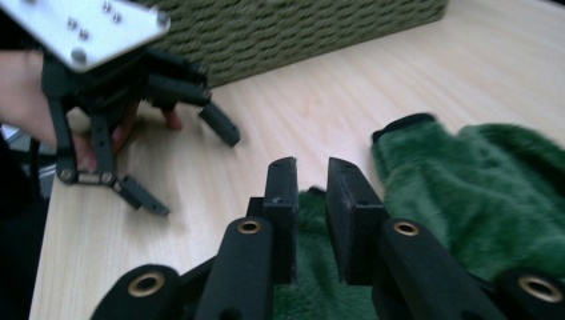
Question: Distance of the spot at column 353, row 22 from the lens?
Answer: About 33.1 cm.

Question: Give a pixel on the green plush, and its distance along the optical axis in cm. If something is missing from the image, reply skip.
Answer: column 480, row 194, 15.8 cm

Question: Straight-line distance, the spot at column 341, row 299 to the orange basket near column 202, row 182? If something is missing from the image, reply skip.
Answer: skip

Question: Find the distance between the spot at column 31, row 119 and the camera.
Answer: The camera is 20.3 cm from the spot at column 31, row 119.

